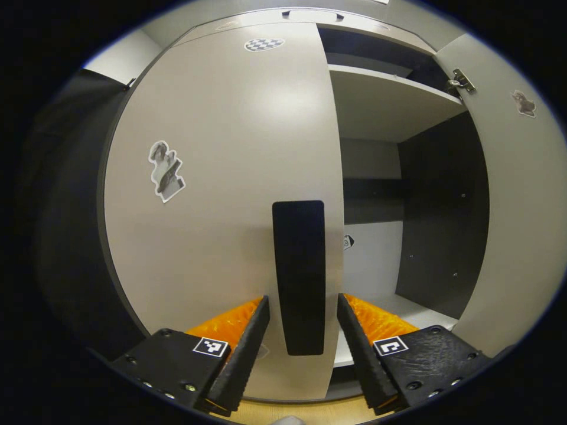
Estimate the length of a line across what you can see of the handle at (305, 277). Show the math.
Real size: about 3.5 cm
Edges: (276, 279), (325, 277)
Apparent size = sqrt((325 - 276)^2 + (279 - 277)^2) = 49 px
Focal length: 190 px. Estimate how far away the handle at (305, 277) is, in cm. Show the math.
Depth = focal length * real size / apparent size = 190 * 3.5 / 49 = 13.6 cm
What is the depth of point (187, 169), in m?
0.136
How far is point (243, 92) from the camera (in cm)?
13.8
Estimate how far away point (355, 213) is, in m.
0.458
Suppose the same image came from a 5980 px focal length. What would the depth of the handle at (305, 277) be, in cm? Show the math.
Depth = focal length * real size / apparent size = 5980 * 3.5 / 49 = 427.1 cm
